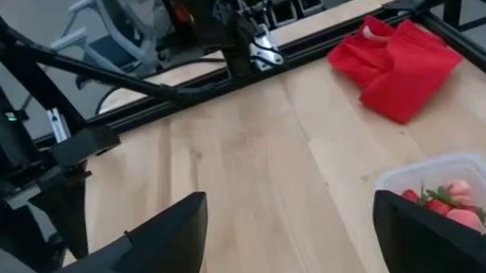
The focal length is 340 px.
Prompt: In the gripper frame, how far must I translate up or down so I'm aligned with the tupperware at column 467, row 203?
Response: Shift 13.5 cm down.

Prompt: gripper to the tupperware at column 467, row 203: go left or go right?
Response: I'm going with right.

